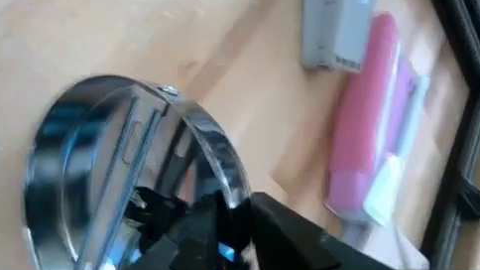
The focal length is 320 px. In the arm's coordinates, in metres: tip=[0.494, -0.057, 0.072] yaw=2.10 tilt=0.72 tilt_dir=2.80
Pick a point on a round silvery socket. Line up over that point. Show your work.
Round silvery socket: pixel (87, 166)
Spot straight below the gripper: (141, 201)
Gap right in the picture ≈ -0.033 m
Gap up in the picture ≈ 0.017 m
Picture right, in the arm's axes = (cos(yaw), sin(yaw)) = (cos(2.10), sin(2.10)) = (-0.505, 0.863)
Picture up, in the arm's axes = (-sin(yaw), cos(yaw)) = (-0.863, -0.505)
Move = gap right × picture right + gap up × picture up = -0.033 × (-0.505, 0.863) + 0.017 × (-0.863, -0.505) = (0.002, -0.037) m
Goal = tip + move = (0.494, -0.057) + (0.002, -0.037) = (0.496, -0.094) m
Length of the move = √(0.002² + (-0.037)²) = 0.037 m
Already lined up (within 0.02 m)? 0.037 ≥ 0.02, so no
